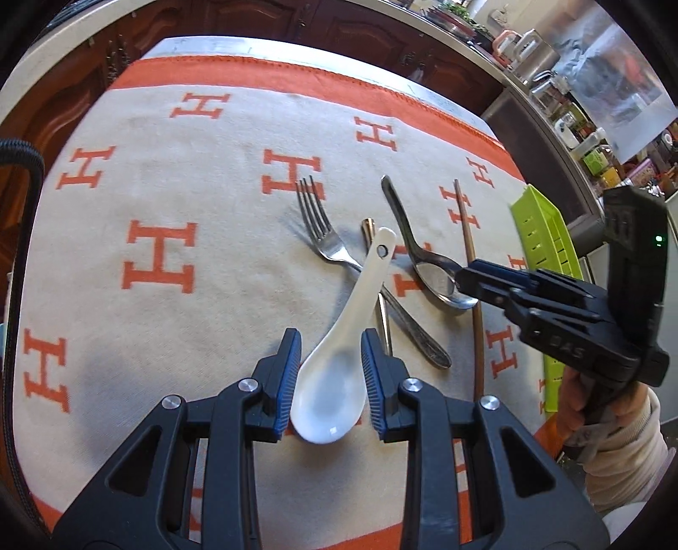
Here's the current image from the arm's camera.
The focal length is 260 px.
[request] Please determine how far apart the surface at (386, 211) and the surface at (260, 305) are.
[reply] Approx. 12.3 cm.
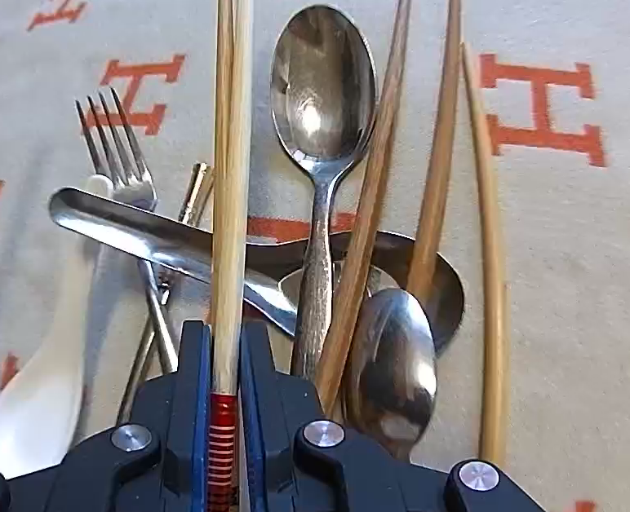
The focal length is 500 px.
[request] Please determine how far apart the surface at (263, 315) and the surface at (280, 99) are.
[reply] Approx. 7.6 cm.
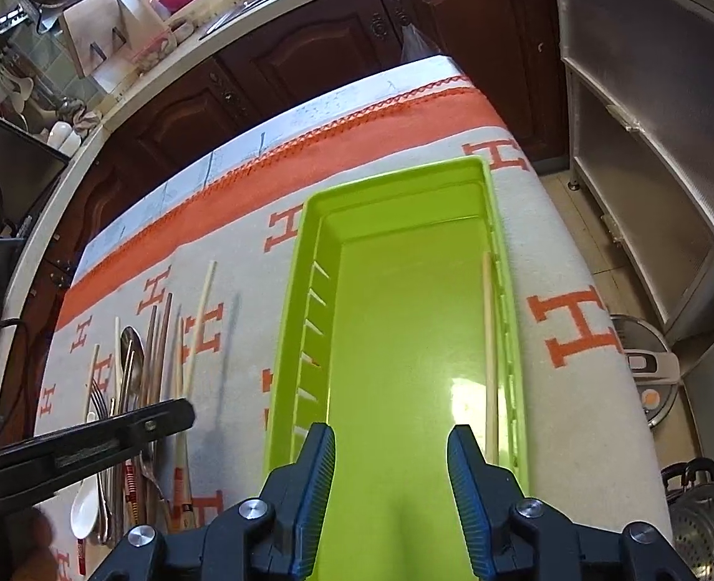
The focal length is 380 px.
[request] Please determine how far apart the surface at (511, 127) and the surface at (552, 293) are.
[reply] Approx. 89.1 cm.
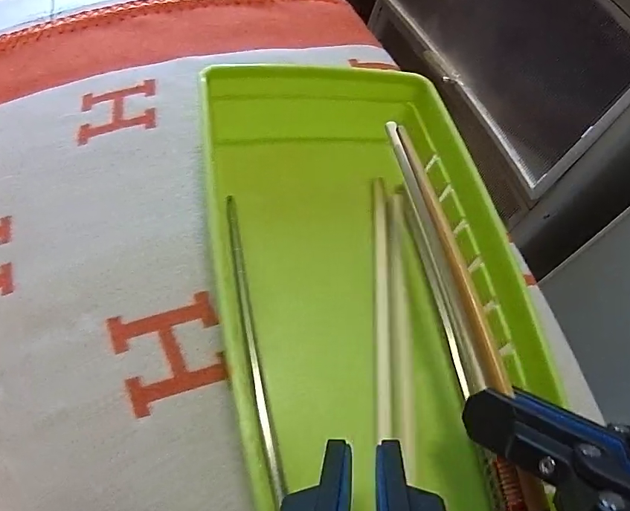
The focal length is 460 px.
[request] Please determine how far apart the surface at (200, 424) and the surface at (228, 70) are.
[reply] Approx. 15.7 cm.
